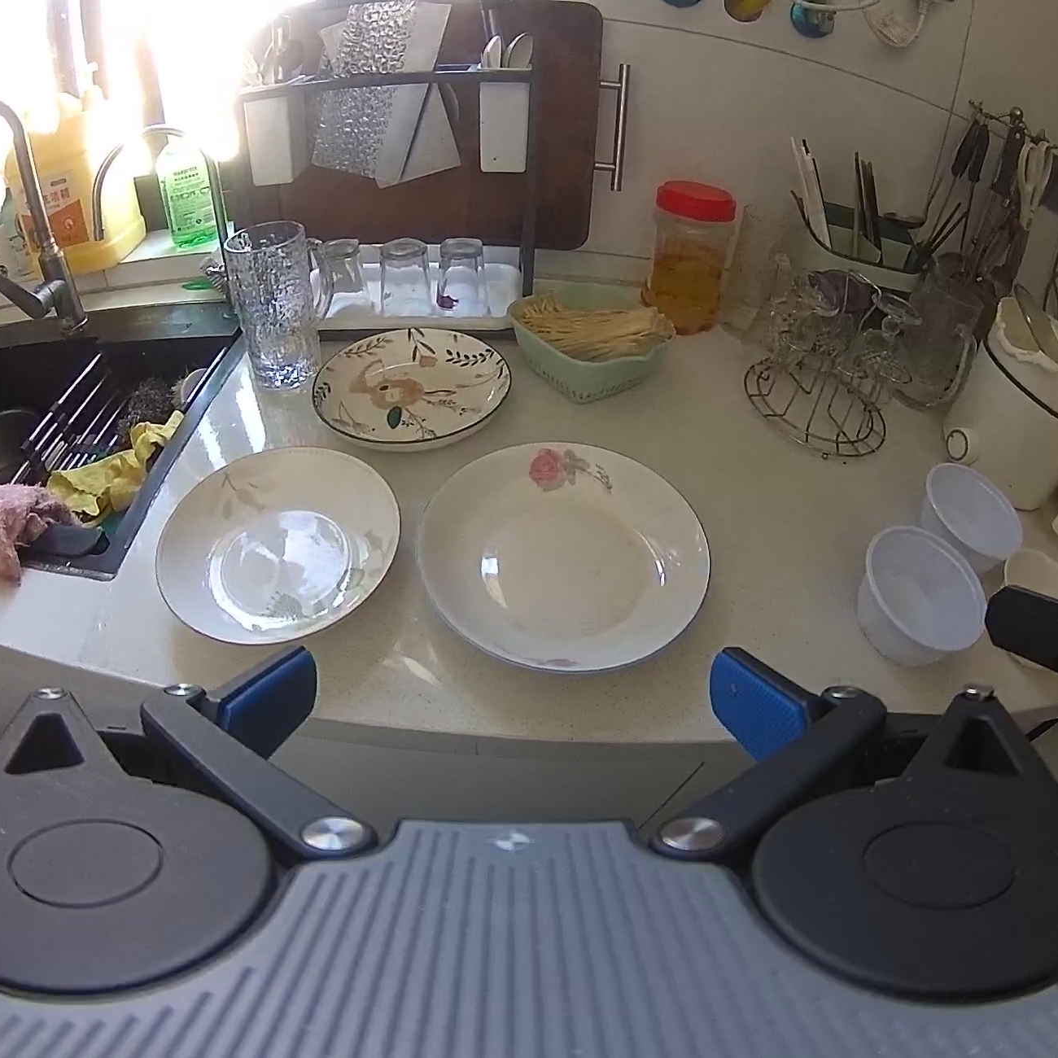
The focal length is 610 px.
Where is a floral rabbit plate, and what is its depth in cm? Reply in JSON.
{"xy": [418, 391], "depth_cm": 57.5}
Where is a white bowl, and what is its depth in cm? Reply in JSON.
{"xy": [920, 608], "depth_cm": 42.4}
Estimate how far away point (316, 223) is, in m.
0.619
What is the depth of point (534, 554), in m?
0.444
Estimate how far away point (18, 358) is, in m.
0.697
